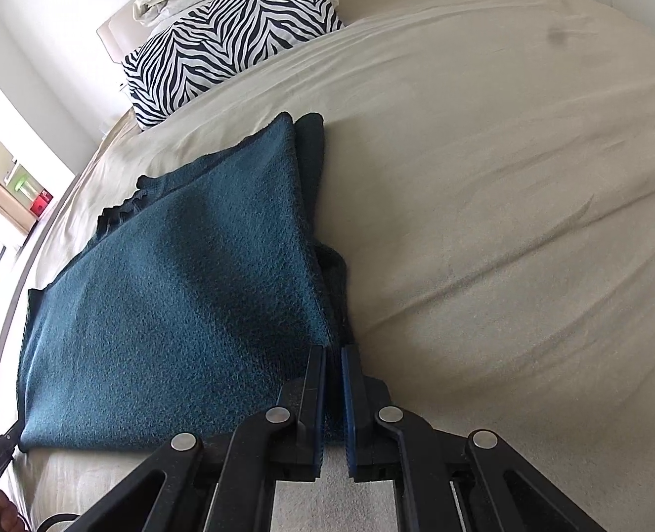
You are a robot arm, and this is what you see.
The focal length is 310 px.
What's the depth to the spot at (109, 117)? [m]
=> 1.612
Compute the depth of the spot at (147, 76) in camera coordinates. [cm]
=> 61.0
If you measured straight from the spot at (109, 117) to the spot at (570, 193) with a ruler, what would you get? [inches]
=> 99.1
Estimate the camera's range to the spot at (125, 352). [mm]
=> 187
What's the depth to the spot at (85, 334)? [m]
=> 0.218
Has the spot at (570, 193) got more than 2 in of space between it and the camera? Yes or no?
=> yes
